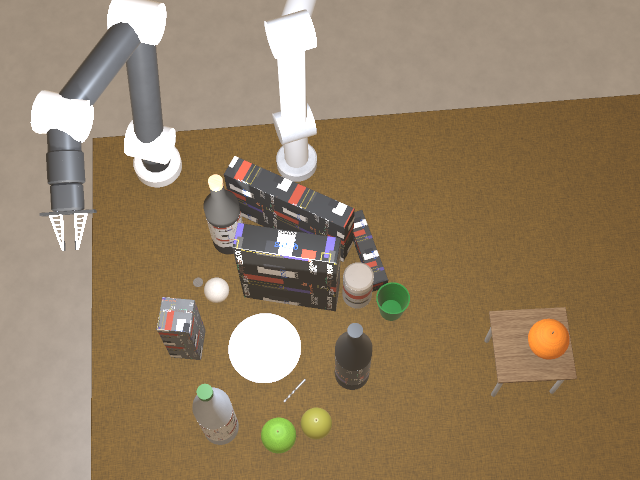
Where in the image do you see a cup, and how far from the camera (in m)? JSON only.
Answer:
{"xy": [392, 300], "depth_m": 2.216}

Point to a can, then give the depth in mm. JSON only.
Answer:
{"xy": [357, 285], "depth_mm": 2106}

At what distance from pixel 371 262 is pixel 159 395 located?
1.809ft

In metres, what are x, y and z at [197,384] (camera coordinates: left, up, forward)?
(0.268, -0.316, 2.148)

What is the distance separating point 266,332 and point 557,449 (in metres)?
0.675

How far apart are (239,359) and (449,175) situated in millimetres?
667

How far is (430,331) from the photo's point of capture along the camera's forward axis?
219.1cm

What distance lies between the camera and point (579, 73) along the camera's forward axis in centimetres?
316.0

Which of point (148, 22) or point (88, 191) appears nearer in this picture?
point (148, 22)

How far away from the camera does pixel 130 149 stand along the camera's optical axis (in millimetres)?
2217

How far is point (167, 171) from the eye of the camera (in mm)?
2317

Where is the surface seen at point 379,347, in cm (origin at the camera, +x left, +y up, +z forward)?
(-13.2, -23.8, 217.7)

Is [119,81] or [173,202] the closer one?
[173,202]

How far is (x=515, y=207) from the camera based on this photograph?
2.310 m

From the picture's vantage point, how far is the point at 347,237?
85.30 inches

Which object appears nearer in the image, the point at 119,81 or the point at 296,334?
the point at 296,334

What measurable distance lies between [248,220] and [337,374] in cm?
44.4

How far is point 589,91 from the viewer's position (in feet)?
10.278

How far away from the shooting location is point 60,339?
282.1cm
